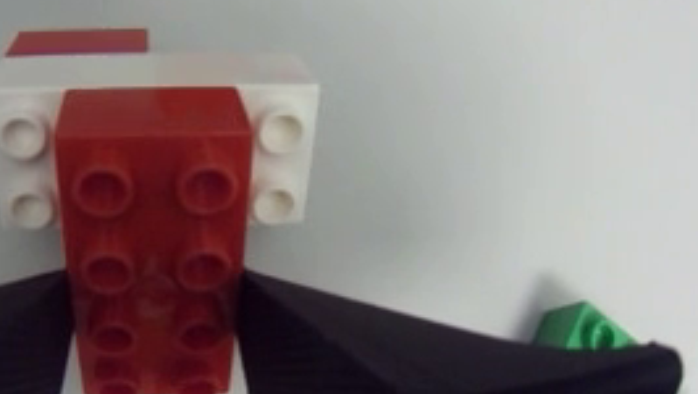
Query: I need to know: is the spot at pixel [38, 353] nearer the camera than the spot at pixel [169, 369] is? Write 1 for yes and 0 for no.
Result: 1
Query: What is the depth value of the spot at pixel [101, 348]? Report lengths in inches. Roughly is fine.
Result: 4 inches
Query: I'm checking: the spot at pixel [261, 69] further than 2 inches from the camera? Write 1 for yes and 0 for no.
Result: 1
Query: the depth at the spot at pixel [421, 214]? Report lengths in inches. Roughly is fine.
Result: 6 inches
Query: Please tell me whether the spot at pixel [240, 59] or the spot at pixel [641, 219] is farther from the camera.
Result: the spot at pixel [641, 219]
